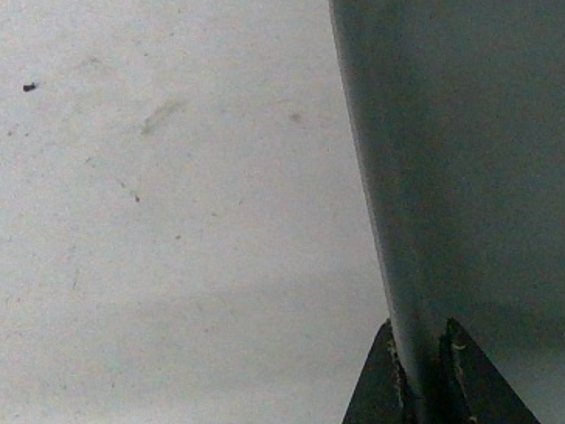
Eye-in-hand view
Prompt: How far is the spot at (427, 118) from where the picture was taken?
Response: 12.9 centimeters, roughly.

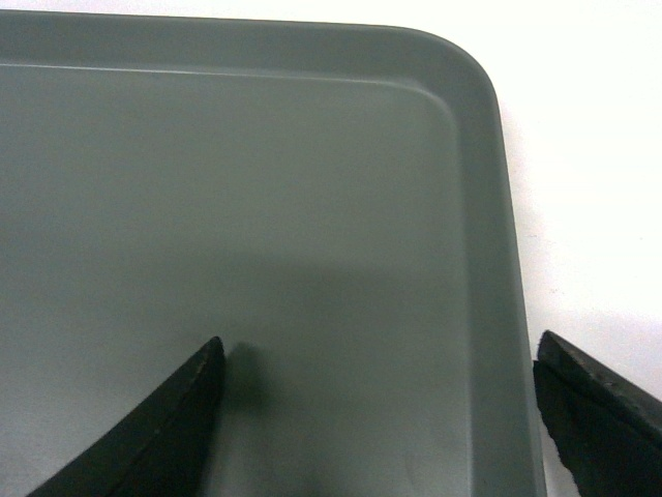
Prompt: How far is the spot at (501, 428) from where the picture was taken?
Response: 8.8 centimeters, roughly.

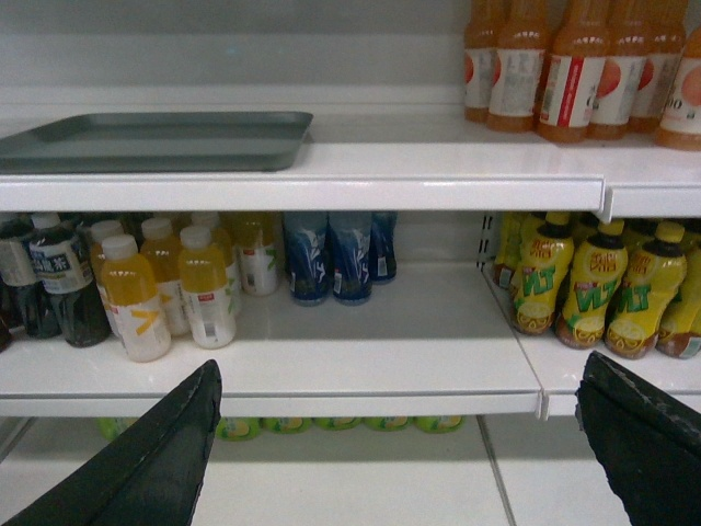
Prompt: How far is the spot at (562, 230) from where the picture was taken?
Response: 61.5 centimeters, roughly.

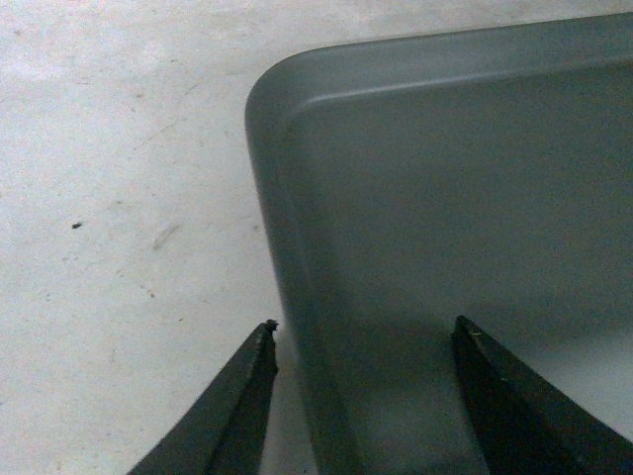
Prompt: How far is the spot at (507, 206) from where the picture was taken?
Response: 12.5 centimeters, roughly.

